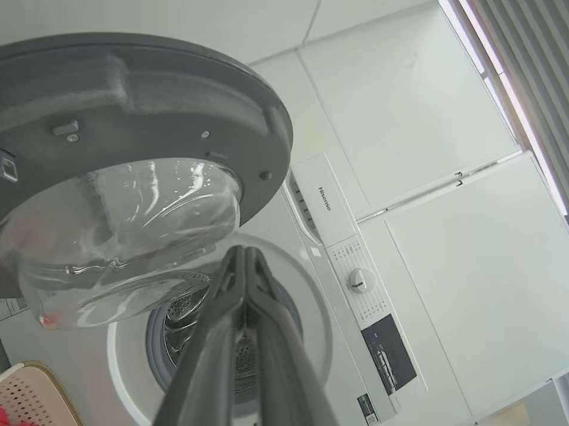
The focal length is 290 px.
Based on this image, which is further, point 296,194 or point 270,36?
point 270,36

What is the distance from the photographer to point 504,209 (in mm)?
1035

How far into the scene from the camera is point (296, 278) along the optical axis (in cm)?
58.3

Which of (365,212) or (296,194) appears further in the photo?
(365,212)

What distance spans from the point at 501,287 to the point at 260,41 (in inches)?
43.20

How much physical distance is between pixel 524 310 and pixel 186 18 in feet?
4.384

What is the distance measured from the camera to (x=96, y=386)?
0.508m

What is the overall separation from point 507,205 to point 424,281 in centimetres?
39.1

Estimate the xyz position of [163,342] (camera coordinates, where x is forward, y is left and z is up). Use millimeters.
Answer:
(570, 243, -264)

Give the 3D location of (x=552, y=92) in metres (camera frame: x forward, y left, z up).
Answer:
(0.930, -0.804, 0.363)

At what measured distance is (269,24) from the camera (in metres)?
0.866

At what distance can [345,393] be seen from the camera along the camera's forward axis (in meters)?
0.570

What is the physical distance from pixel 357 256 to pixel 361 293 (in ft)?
0.231

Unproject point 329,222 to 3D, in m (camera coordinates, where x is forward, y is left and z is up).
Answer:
(0.601, -0.089, -0.020)

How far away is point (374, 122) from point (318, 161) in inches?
18.95

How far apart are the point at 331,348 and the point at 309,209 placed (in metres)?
0.271

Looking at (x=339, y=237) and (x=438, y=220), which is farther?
(x=438, y=220)

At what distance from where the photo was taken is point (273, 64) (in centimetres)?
97.3

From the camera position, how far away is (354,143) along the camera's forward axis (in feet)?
3.232

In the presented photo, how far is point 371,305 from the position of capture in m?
0.594

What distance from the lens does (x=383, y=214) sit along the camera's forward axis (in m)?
0.956
